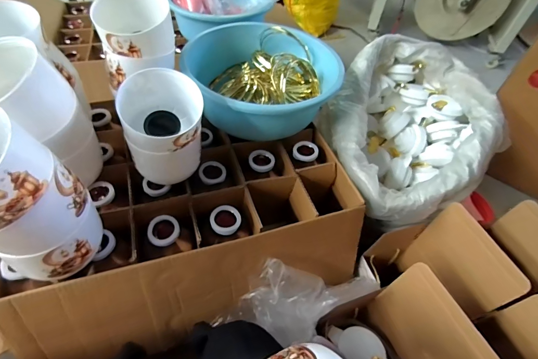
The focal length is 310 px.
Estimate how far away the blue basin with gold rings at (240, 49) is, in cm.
75.7
